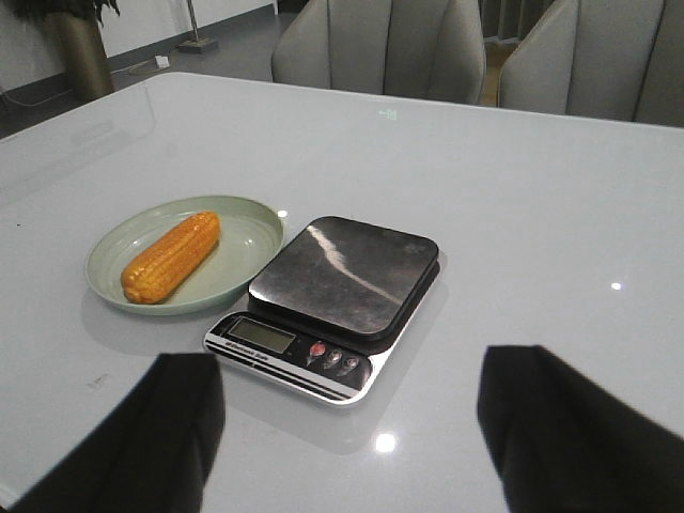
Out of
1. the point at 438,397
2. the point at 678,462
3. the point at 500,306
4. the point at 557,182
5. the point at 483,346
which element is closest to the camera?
the point at 678,462

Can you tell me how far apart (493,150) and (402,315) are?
0.399 m

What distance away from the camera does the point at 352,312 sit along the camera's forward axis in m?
0.421

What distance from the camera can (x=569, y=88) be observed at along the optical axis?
1047 millimetres

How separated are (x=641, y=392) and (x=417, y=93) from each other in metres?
0.923

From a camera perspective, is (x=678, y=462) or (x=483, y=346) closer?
(x=678, y=462)

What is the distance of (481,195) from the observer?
2.096 feet

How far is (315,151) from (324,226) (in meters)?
0.275

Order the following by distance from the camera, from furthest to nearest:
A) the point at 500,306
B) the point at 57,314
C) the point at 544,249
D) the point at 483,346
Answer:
1. the point at 544,249
2. the point at 57,314
3. the point at 500,306
4. the point at 483,346

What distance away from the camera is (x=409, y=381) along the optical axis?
0.409 m

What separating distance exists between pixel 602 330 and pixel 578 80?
756mm

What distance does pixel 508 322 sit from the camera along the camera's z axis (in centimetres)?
45.6

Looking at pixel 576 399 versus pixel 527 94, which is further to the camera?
pixel 527 94

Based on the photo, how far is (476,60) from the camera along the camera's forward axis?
104.1 centimetres

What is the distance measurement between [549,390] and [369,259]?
15.15 inches

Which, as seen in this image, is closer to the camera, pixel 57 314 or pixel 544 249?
pixel 57 314

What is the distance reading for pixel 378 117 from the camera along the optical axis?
0.869m

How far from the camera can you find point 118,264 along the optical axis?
0.551 metres

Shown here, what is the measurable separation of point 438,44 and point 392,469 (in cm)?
97.1

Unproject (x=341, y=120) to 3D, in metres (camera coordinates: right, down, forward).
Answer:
(0.004, -0.205, 0.871)

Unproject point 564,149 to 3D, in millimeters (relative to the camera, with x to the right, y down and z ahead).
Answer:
(310, -130, 726)

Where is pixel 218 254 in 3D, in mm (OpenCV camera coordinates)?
(-127, 11, 556)

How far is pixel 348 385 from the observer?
1.242 ft
